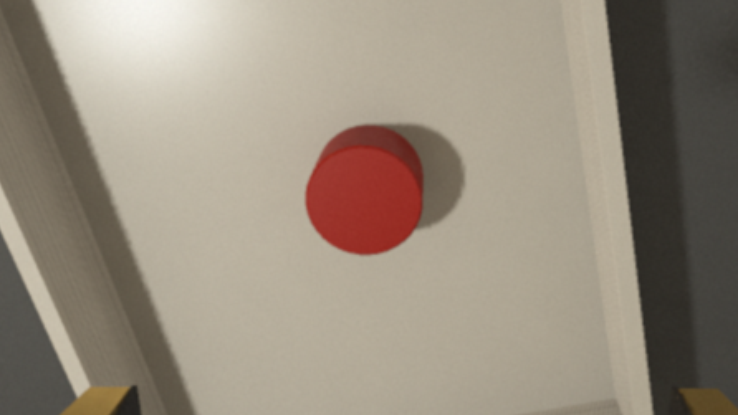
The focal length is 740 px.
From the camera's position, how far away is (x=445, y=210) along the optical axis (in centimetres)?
31.9

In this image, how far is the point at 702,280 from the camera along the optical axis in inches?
12.81

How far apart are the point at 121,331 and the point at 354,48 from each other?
16.5cm

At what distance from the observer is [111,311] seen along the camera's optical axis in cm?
33.7

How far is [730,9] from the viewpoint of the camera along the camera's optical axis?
283 millimetres

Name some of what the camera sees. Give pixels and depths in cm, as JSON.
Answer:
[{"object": "cylinder", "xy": [366, 190], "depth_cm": 28.5}, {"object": "tray", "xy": [202, 152], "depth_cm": 31.8}]

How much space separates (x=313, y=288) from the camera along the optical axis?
33.7cm

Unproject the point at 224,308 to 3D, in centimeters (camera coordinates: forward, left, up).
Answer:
(34.4, 6.6, -4.6)

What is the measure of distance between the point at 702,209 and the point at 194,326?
234 mm

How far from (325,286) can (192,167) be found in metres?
0.08

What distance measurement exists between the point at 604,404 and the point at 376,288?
0.12 m

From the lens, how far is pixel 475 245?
12.76 inches

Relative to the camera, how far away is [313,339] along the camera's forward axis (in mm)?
347

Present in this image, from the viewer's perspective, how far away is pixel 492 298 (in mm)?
333

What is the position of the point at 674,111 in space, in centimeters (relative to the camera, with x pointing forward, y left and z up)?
(29.9, -12.6, 4.0)
